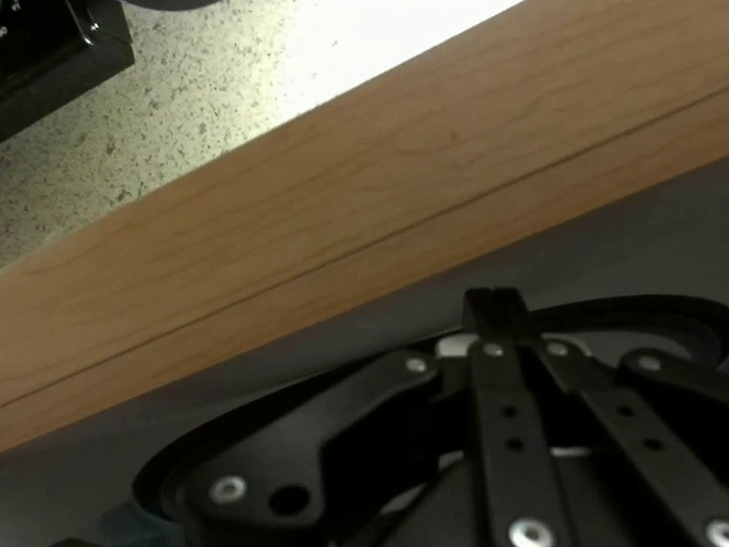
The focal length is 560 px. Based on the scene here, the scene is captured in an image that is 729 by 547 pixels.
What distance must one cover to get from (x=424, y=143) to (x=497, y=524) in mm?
121

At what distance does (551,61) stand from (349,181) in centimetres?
6.9

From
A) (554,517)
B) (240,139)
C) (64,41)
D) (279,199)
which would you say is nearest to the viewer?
(554,517)

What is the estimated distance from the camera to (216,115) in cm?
55.0

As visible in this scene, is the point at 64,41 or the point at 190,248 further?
the point at 64,41

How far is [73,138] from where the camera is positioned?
0.598m

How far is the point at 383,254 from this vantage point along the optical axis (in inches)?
6.68

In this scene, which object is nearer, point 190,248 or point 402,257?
point 402,257

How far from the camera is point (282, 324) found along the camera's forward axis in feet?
0.590

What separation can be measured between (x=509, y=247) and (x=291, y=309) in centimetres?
7.1

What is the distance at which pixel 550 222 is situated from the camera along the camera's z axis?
0.501 feet

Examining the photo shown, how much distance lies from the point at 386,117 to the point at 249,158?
0.161 feet

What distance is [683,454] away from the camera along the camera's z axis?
8.4cm

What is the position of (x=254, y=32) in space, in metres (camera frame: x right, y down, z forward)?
(-0.105, -0.232, 0.543)

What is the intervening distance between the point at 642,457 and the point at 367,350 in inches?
5.00

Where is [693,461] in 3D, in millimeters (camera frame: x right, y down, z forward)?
(50, 29, 83)

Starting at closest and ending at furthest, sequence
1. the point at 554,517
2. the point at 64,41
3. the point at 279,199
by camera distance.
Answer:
1. the point at 554,517
2. the point at 279,199
3. the point at 64,41

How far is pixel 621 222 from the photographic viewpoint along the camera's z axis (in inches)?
6.23

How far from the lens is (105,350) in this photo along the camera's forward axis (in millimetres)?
203

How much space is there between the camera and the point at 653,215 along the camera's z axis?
15.9cm

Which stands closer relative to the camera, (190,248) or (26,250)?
(190,248)

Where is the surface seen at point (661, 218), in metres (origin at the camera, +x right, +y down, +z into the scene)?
(0.089, -0.016, 0.162)

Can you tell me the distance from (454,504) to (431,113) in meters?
0.118
